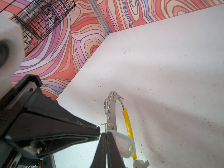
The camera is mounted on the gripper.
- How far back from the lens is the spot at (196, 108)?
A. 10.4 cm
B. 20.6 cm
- B
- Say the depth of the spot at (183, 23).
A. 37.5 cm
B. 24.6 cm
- A
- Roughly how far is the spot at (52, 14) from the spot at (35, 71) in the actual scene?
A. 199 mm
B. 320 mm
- B
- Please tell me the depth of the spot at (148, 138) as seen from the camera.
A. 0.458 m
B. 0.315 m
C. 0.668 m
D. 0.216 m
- D
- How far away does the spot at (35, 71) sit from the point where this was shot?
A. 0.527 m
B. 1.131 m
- A
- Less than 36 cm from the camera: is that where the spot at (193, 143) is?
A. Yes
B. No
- A
